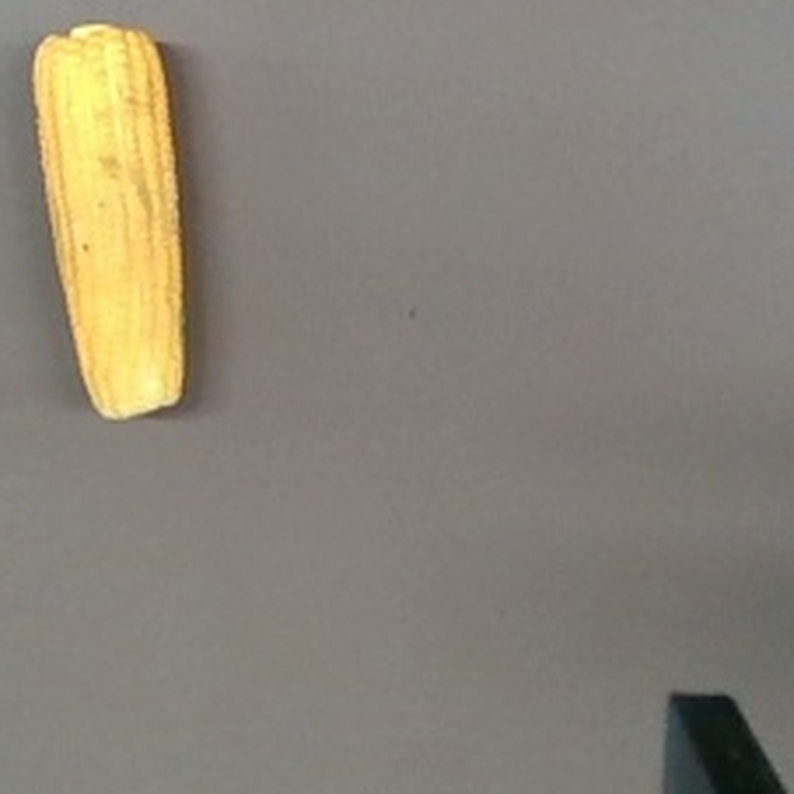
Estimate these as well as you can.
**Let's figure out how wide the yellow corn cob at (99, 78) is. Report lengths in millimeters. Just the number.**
48

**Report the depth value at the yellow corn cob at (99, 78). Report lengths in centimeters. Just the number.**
52.0

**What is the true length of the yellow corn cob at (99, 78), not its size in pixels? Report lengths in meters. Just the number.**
0.154

